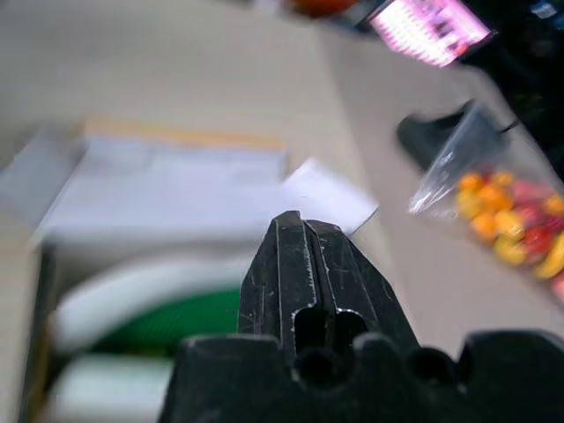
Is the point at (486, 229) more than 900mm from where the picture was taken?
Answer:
no
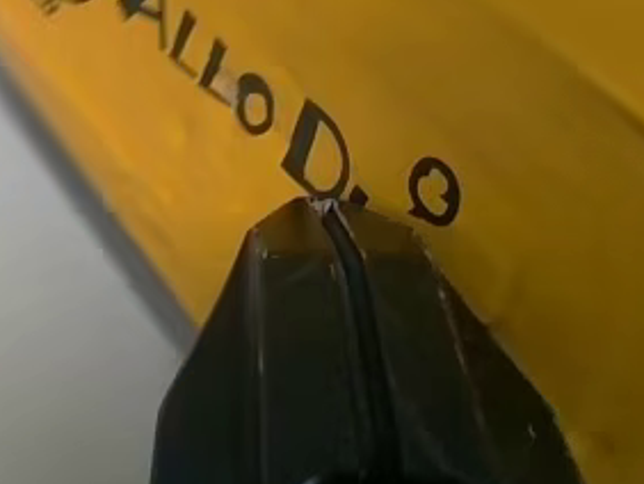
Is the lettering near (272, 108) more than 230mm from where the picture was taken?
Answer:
no
